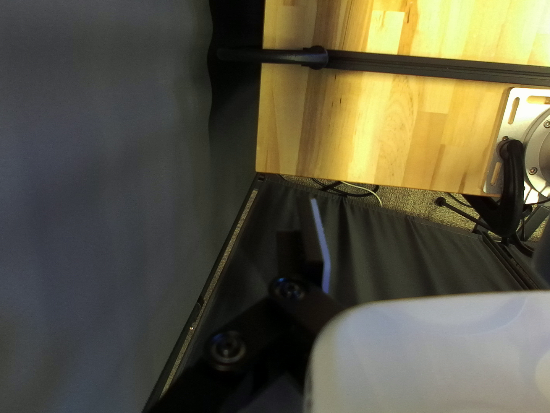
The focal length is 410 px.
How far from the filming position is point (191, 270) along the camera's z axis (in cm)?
66.5

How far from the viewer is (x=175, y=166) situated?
0.54 m

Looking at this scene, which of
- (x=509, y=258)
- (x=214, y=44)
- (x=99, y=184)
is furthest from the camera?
(x=509, y=258)

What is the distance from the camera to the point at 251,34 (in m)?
0.49

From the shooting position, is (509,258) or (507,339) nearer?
(507,339)

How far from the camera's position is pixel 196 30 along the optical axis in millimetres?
543

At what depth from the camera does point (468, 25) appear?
1.476ft

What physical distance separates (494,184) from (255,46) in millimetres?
336

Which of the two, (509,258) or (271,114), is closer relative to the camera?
(271,114)

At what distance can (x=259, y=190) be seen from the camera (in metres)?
1.06

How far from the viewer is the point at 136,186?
447mm

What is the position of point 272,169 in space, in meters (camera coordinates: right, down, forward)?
(-0.004, -0.049, 0.535)

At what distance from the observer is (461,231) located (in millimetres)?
1190

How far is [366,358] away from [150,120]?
0.44 meters

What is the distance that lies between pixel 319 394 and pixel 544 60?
1.704ft

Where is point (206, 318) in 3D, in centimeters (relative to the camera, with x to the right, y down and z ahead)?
(-11.6, 18.9, 67.9)

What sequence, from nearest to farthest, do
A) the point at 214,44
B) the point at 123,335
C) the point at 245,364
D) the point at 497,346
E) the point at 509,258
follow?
the point at 497,346 → the point at 245,364 → the point at 123,335 → the point at 214,44 → the point at 509,258

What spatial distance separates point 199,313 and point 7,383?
40.2 cm

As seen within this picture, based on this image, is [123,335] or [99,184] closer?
[99,184]

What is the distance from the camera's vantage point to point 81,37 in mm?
327

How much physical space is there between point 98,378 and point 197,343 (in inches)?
8.93

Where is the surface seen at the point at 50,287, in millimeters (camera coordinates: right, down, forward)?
(-187, 67, 331)

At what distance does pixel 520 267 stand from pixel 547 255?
42.49 inches
